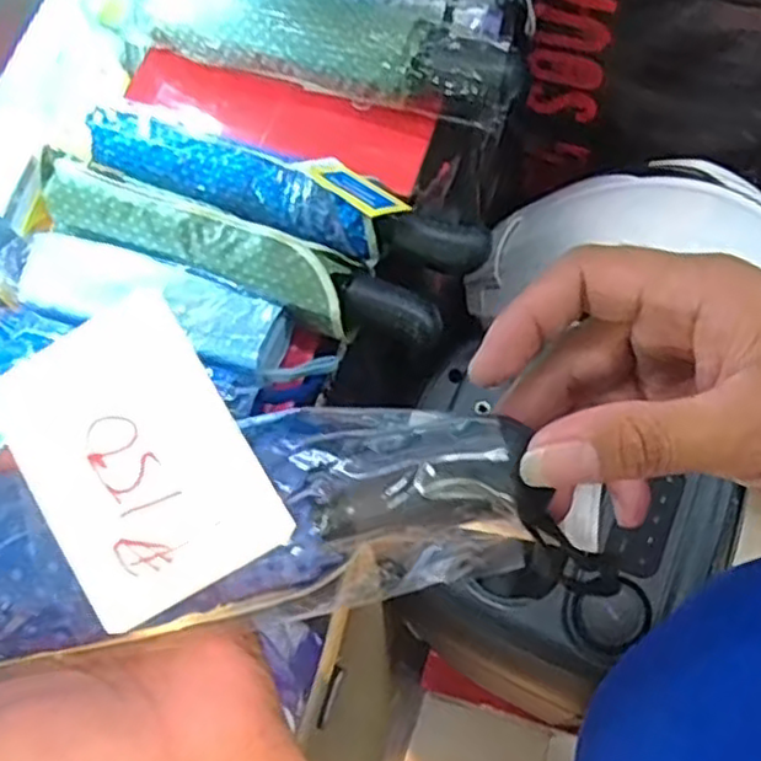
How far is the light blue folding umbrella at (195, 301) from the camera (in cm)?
54.4
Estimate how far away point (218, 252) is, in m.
0.523
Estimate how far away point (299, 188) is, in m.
0.531
